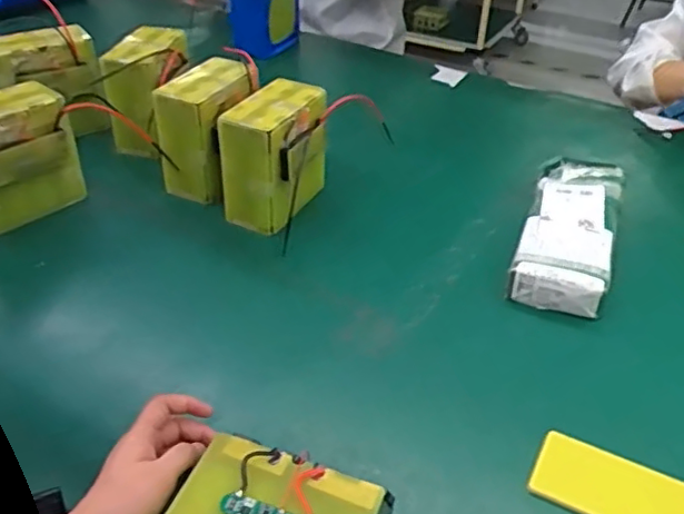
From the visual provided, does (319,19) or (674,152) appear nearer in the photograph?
(674,152)

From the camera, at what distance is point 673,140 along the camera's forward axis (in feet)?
3.57

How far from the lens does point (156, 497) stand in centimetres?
46.8

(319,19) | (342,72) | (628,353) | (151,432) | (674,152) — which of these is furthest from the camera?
(319,19)

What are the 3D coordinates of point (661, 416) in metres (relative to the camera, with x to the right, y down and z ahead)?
(0.304, 0.152, 0.642)

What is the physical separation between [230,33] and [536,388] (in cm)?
89.8

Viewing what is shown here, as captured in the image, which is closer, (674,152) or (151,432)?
(151,432)

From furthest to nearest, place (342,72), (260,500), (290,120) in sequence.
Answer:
(342,72), (290,120), (260,500)

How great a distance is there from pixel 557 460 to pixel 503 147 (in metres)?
0.58

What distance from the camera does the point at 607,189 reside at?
2.830 ft

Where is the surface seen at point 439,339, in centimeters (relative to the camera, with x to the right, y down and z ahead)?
(10.6, 9.0, 73.0)

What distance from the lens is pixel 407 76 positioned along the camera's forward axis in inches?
50.72

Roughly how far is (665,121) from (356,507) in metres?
0.94

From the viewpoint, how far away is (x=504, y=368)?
0.71 metres

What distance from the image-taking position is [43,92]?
78.7 centimetres

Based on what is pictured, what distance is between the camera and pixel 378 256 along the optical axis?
2.646ft

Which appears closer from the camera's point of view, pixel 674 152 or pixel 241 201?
pixel 241 201

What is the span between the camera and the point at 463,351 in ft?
2.36

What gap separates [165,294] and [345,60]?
688mm

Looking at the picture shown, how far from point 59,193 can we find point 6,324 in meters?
0.17

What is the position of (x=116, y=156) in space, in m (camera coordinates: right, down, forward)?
(-0.319, -0.142, 0.951)

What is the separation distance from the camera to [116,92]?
0.86 m

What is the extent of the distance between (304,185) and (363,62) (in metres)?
0.54
